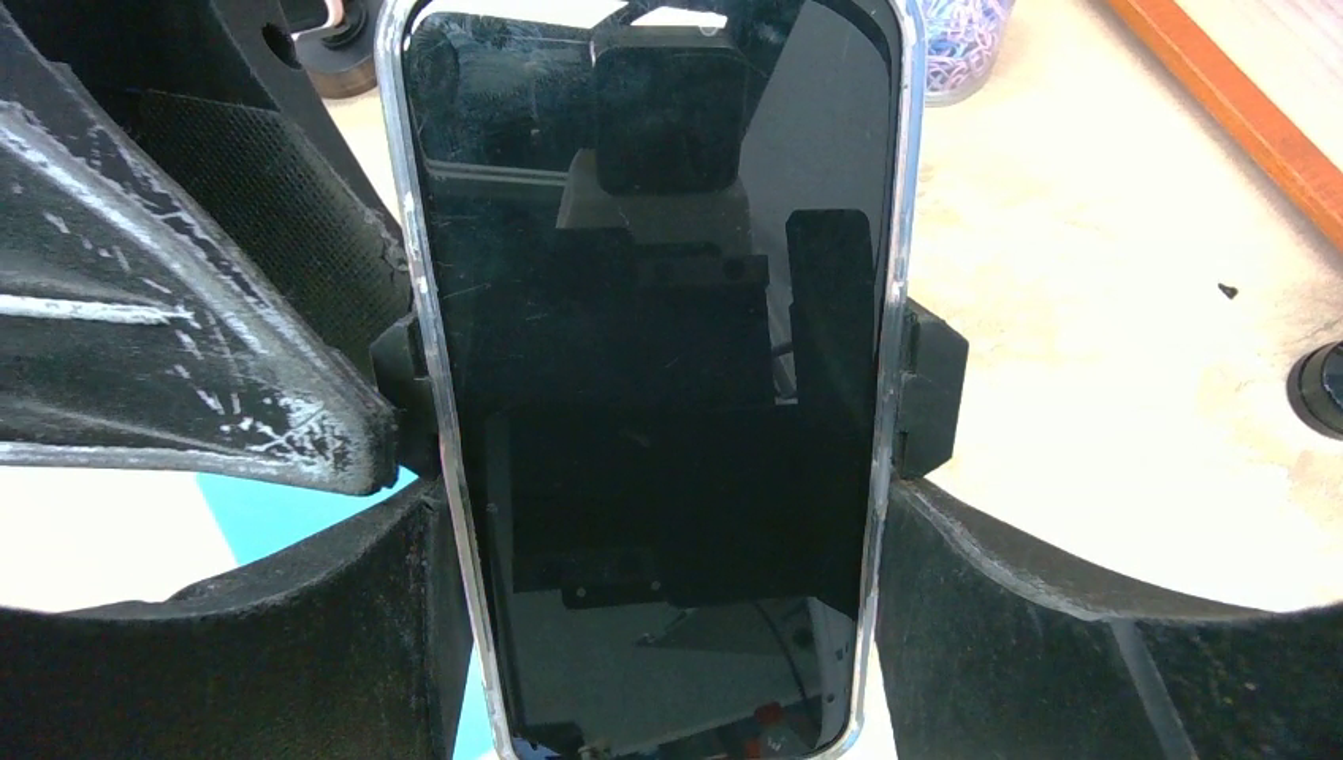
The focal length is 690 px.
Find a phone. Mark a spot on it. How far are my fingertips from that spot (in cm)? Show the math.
Where the fingertips would meet: pixel (676, 461), depth ≈ 15.0 cm
Phone: pixel (654, 159), depth ≈ 9.6 cm
Forward = object depth - fingertip depth = 9.6 - 15.0 = -5.4 cm
Right of the fingertips ≈ -0.3 cm
Down from the fingertips ≈ -4.8 cm
Straight-line distance = √(forward² + right² + down²) = √((-5.4)² + (-0.3)² + (-4.8)²) = 7.2 cm
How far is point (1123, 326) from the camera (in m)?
0.309
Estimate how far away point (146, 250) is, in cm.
8.9
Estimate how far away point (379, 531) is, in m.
0.097
